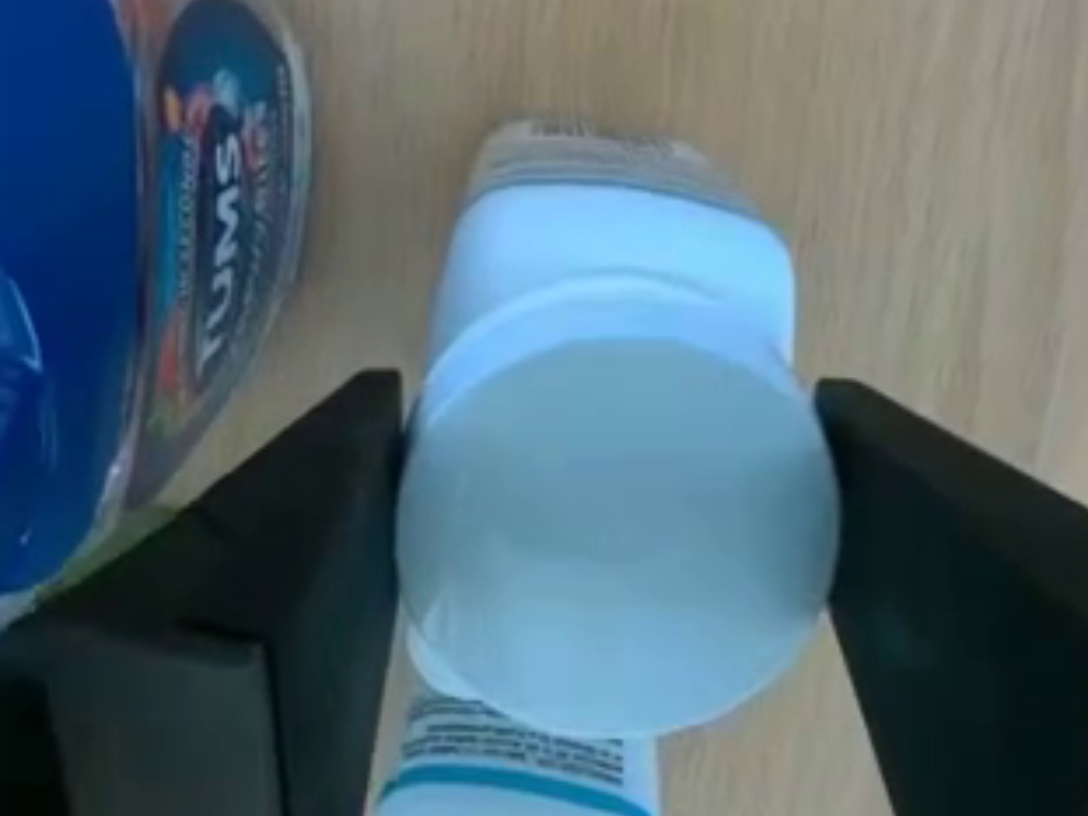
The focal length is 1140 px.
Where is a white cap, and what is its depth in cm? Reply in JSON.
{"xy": [617, 551], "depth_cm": 9.9}
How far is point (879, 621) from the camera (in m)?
0.09
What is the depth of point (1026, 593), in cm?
6.8
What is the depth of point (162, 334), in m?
0.12
